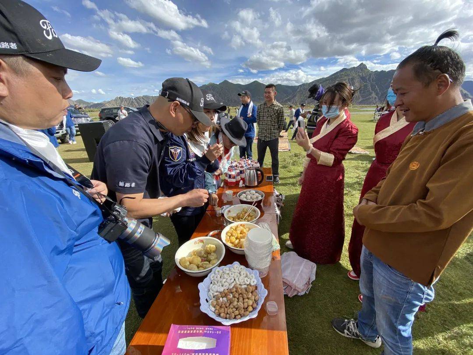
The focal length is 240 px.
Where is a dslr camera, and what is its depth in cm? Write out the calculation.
Location: (129, 230)
Edges: (99, 206), (161, 250)
Size in the image = √((161 - 99)² + (250 - 206)²) = 76 px
True size ≈ 29.4 cm
Depth = focal length × true size / size in the image = 240 × 29.4 / 76 = 92.8 cm
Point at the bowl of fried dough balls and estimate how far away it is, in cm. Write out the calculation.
Location: (199, 255)
Edges: (176, 264), (224, 246)
Size in the image = √((224 - 176)² + (264 - 246)²) = 51 px
True size ≈ 24.8 cm
Depth = focal length × true size / size in the image = 240 × 24.8 / 51 = 116.7 cm
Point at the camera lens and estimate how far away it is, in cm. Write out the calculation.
Location: (144, 238)
Edges: (126, 228), (162, 250)
Size in the image = √((162 - 126)² + (250 - 228)²) = 42 px
True size ≈ 16.6 cm
Depth = focal length × true size / size in the image = 240 × 16.6 / 42 = 94.9 cm
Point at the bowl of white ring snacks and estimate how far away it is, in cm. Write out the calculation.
Location: (231, 294)
Edges: (200, 299), (265, 289)
Size in the image = √((265 - 200)² + (299 - 289)²) = 66 px
True size ≈ 25.6 cm
Depth = focal length × true size / size in the image = 240 × 25.6 / 66 = 93.1 cm
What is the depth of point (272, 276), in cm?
108.0
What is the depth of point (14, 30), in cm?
60.8
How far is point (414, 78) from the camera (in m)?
0.839
